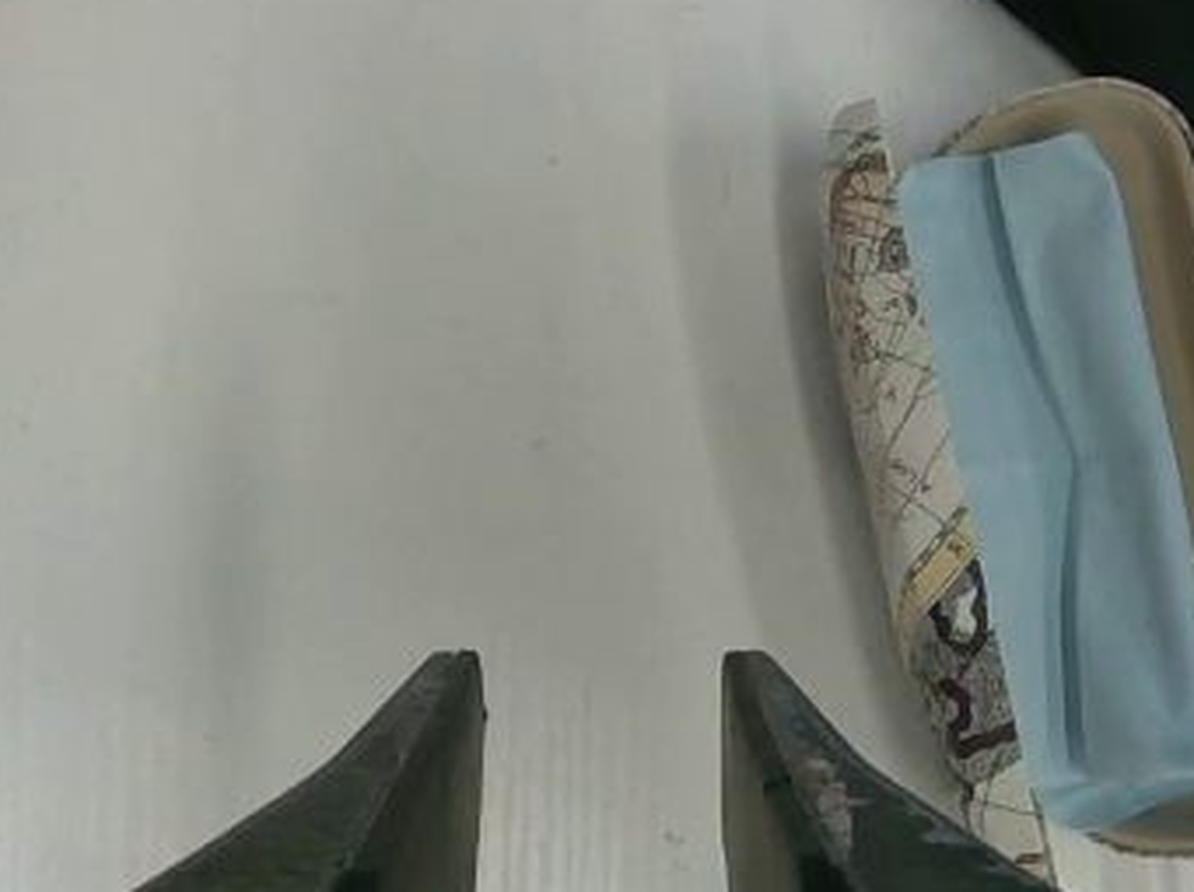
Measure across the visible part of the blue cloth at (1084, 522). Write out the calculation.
Actual span ≈ 13.7 cm
Endpoints: (986, 158), (1160, 803)
Span in the image = √((1160 − 986)² + (803 − 158)²) = 668 px
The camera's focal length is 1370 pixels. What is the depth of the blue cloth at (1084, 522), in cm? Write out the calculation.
Distance from the camera = focal length × actual span ÷ span in the image = 1370 × 13.7 ÷ 668 = 28.1 cm
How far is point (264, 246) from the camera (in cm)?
25.1
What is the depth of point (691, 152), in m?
0.285
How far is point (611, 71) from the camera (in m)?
0.281
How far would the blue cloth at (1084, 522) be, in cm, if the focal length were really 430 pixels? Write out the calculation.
Distance from the camera = focal length × actual span ÷ span in the image = 430 × 13.7 ÷ 668 = 8.8 cm
